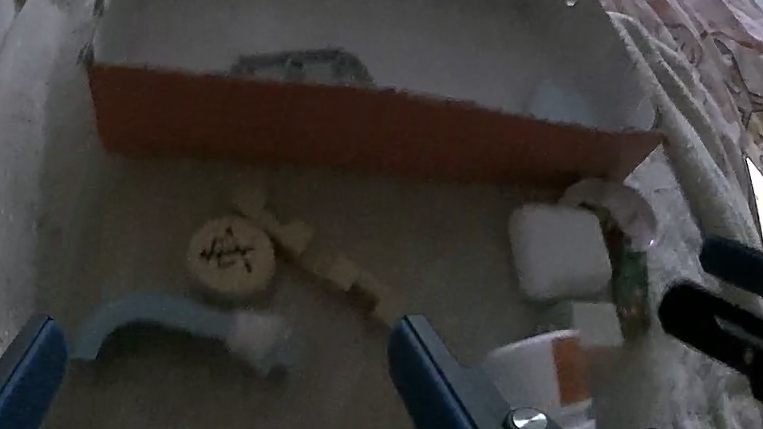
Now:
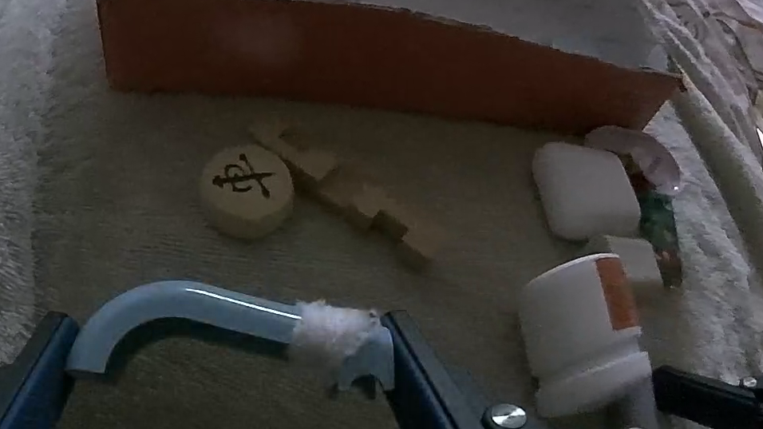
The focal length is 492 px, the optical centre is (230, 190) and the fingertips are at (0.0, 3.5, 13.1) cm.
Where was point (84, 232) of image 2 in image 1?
[81, 300]
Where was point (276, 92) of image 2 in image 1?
[261, 156]
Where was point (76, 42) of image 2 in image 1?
[69, 96]
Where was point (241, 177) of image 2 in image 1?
[226, 251]
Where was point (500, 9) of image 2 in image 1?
[487, 50]
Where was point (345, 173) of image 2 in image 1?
[323, 245]
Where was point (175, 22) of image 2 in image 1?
[164, 100]
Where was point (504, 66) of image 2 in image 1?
[486, 137]
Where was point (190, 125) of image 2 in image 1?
[178, 193]
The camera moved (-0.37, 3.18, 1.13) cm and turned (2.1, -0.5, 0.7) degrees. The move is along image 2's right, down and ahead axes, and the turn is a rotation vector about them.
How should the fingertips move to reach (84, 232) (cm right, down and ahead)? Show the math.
In image 1: (81, 300)
Lens distortion: small
Without the rotation = (81, 300) rotated by (-2.1, 0.5, -0.7) degrees = (86, 321)
Shift in y = 321 - 232 = 89 px
Pixels from centre = 321 - 190 = 131 px
Depth = (focal length · move down - pixels from centre · move ahead) / shift = (492 · 3.18 - 131 · 1.13) / 89 = (1564.56 - 148.03) / 89 = 1416.53 / 89 = 15.9 cm
Right of the camera = (x - centre x) · depth / focal length = (84 - 230) · 15.9 / 492 = -4.7 cm
Down from the camera = (y - centre y) · depth / focal length = (232 - 190) · 15.9 / 492 = 1.4 cm
Offset = (right, down, depth) - fingertips = (-4.7, 1.4, 15.9) - (0.0, 3.5, 13.1) = (-4.7, -2.1, 2.8) cm
Between the fingers? no
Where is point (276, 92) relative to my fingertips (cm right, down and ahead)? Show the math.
In image 1: (261, 156)
Lens distortion: small
Without the rotation = (261, 156) rotated by (-2.1, 0.5, -0.7) degrees = (265, 174)
Shift in y = 174 - 92 = 82 px
Pixels from centre = 174 - 190 = -16 px
Depth = (focal length · move down - pixels from centre · move ahead) / shift = (492 · 3.18 - (-16) · 1.13) / 82 = (1564.56 - (-18.08)) / 82 = 1582.64 / 82 = 19.3 cm
Right of the camera = (x - centre x) · depth / focal length = (276 - 230) · 19.3 / 492 = 1.8 cm
Down from the camera = (y - centre y) · depth / focal length = (92 - 190) · 19.3 / 492 = -3.8 cm
Offset = (right, down, depth) - fingertips = (1.8, -3.8, 19.3) - (0.0, 3.5, 13.1) = (1.8, -7.3, 6.2) cm
Between the fingers? no
